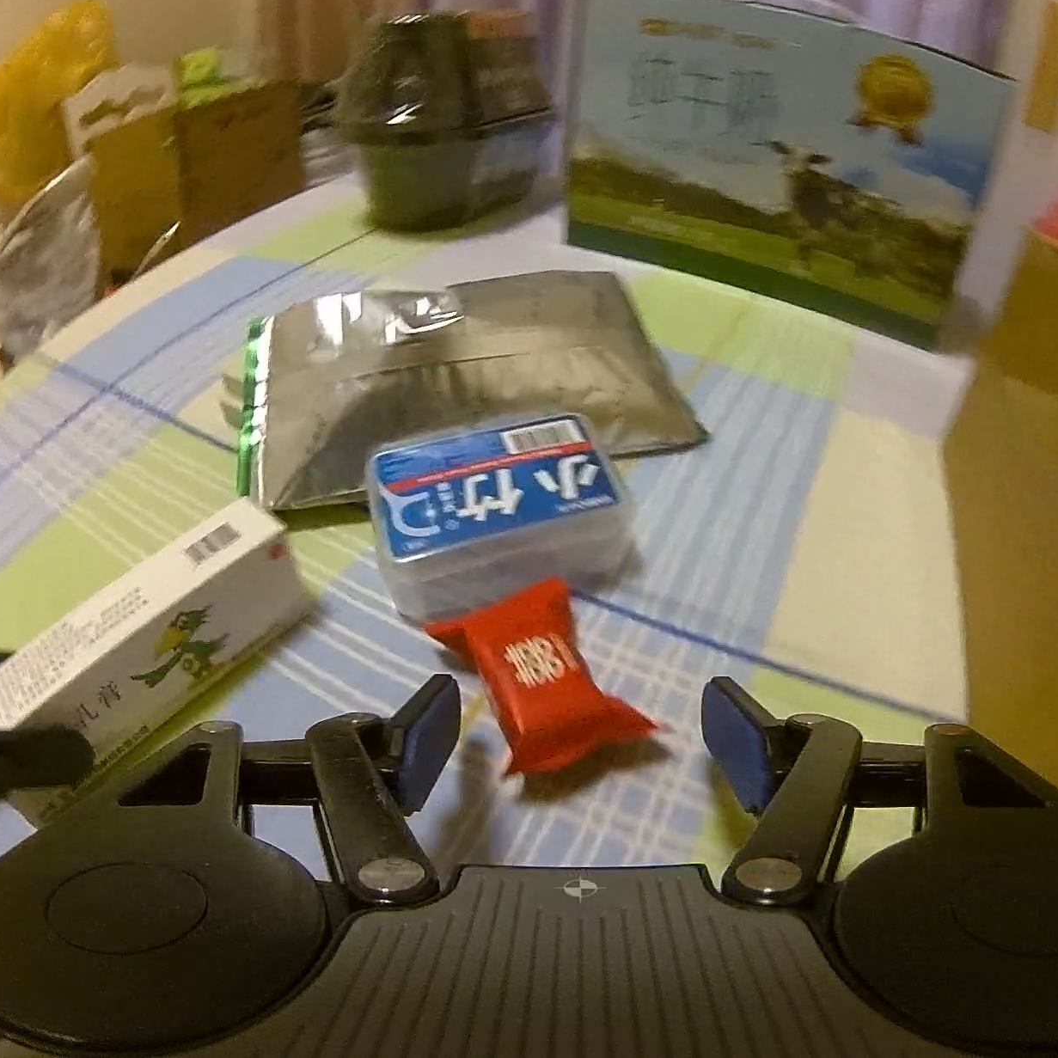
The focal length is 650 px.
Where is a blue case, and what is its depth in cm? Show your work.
Pixel: (500, 504)
Edge pixels: (375, 541), (619, 481)
Apparent span = sqrt((619 - 375)^2 + (541 - 481)^2) = 251 px
Physical span ≈ 8.2 cm
Distance = focal length * physical span / apparent span = 650 * 8.2 / 251 = 21.2 cm
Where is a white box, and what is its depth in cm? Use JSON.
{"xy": [135, 620], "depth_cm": 14.8}
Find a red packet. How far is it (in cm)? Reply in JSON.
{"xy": [552, 681], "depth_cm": 17.0}
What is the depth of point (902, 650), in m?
0.210
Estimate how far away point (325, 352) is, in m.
0.231
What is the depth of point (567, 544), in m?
0.209
